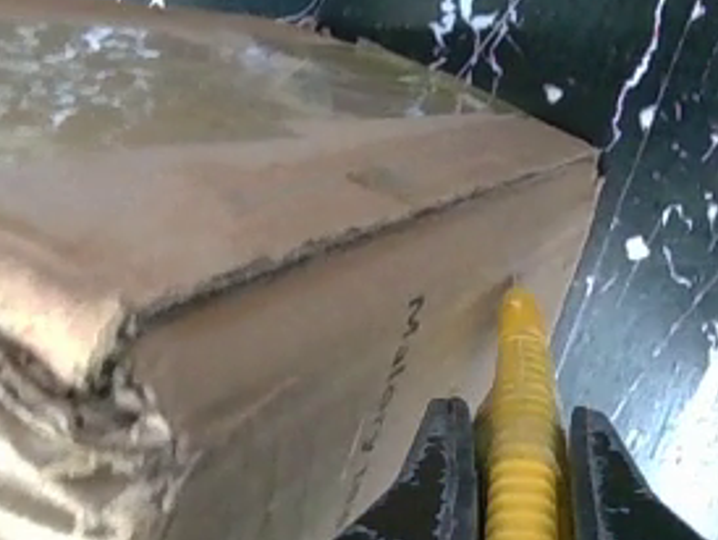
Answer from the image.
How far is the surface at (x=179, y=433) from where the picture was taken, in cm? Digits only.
8.8

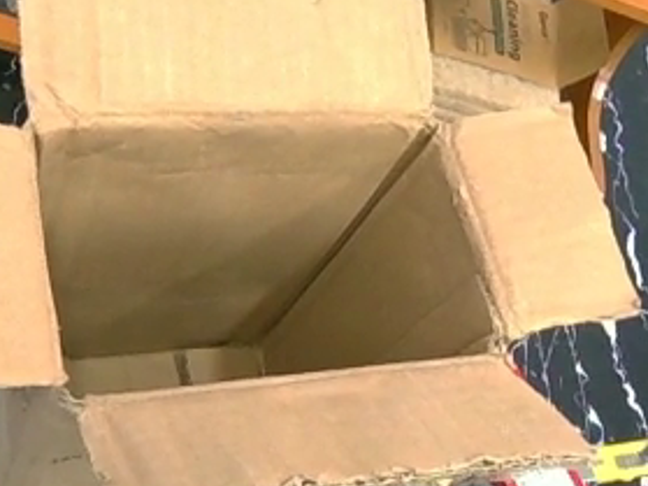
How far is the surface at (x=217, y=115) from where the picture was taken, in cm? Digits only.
33.0

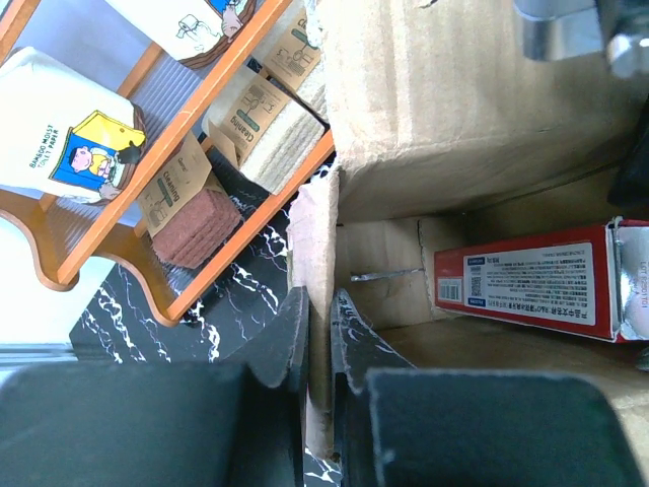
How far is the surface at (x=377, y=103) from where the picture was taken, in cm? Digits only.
12.2

